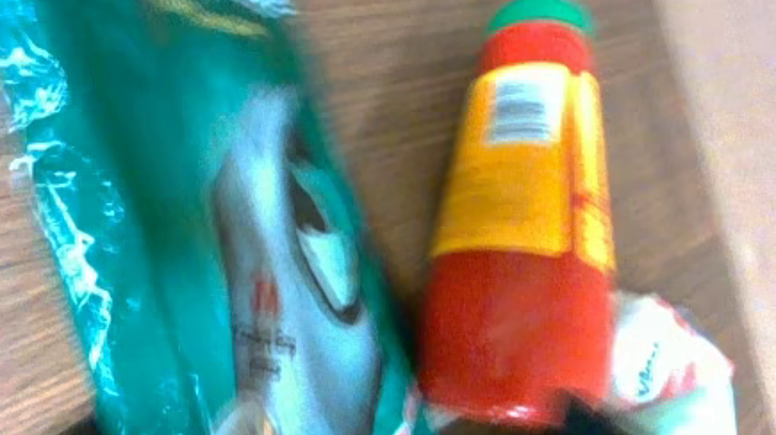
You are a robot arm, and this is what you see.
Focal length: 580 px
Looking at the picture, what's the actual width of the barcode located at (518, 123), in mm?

18 mm.

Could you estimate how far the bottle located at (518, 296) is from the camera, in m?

0.168 m.

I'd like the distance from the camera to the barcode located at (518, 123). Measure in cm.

19.2 cm.

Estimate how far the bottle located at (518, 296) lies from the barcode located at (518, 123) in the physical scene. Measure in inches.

2.3 in.

